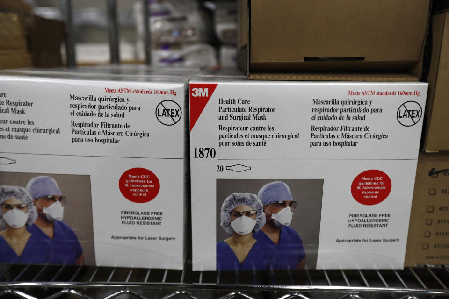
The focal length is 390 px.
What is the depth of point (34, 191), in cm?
39.6
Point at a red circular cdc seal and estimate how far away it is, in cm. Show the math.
Location: (139, 185)
Edges: (118, 181), (158, 188)
Apparent span = sqrt((158 - 118)^2 + (188 - 181)^2) = 41 px
Actual span: about 4.1 cm
Depth = focal length * actual span / apparent span = 390 * 4.1 / 41 = 39.0 cm
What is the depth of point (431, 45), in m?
0.383
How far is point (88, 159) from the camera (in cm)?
38.7
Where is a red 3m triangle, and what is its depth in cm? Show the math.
Location: (199, 99)
Edges: (190, 130), (205, 83)
Apparent span = sqrt((205 - 190)^2 + (130 - 83)^2) = 49 px
Actual span: about 4.6 cm
Depth = focal length * actual span / apparent span = 390 * 4.6 / 49 = 36.6 cm
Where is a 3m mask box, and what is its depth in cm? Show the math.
Location: (301, 172)
Edges: (191, 185), (415, 160)
Apparent span = sqrt((415 - 191)^2 + (185 - 160)^2) = 225 px
Actual span: about 22.2 cm
Depth = focal length * actual span / apparent span = 390 * 22.2 / 225 = 38.5 cm
